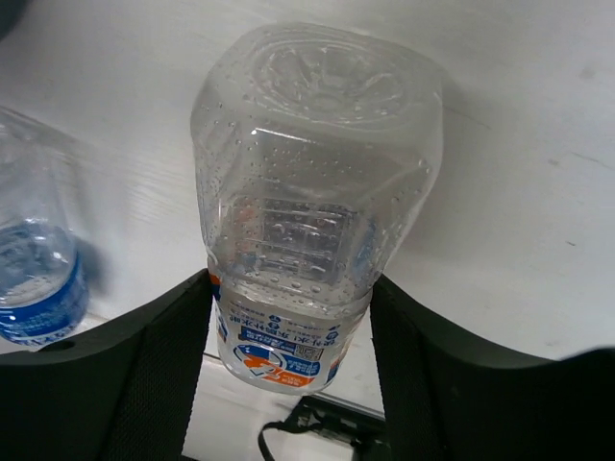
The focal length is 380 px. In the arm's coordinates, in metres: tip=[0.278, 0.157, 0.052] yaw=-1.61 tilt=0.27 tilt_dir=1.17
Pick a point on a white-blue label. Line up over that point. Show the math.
White-blue label: pixel (281, 344)
Spot straight below the gripper: (291, 278)
Gap right in the picture ≈ 0.003 m
Gap up in the picture ≈ -0.009 m
Picture right, in the arm's axes = (cos(yaw), sin(yaw)) = (cos(-1.61), sin(-1.61)) = (-0.039, -0.999)
Picture up, in the arm's axes = (-sin(yaw), cos(yaw)) = (0.999, -0.039)
Move = gap right * picture right + gap up * picture up = 0.003 * (-0.039, -0.999) + (-0.009) * (0.999, -0.039) = (-0.009, -0.003) m
Goal = tip + move = (0.278, 0.157) + (-0.009, -0.003) = (0.269, 0.154) m
Length of the move = sqrt((-0.009)^2 + (-0.003)^2) = 0.009 m
Lined up to begin with (within 0.02 m)? 0.009 < 0.02, so yes
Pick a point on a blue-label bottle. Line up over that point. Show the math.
Blue-label bottle: pixel (34, 279)
Spot straight below the gripper: (291, 278)
Gap right in the picture ≈ -0.164 m
Gap up in the picture ≈ -0.059 m
Picture right, in the arm's axes = (cos(yaw), sin(yaw)) = (cos(-1.61), sin(-1.61)) = (-0.039, -0.999)
Picture up, in the arm's axes = (-sin(yaw), cos(yaw)) = (0.999, -0.039)
Move = gap right * picture right + gap up * picture up = -0.164 * (-0.039, -0.999) + (-0.059) * (0.999, -0.039) = (-0.053, 0.166) m
Goal = tip + move = (0.278, 0.157) + (-0.053, 0.166) = (0.225, 0.323) m
Length of the move = sqrt((-0.053)^2 + 0.166^2) = 0.174 m
Lined up to begin with (within 0.02 m)? 0.174 >= 0.02, so no
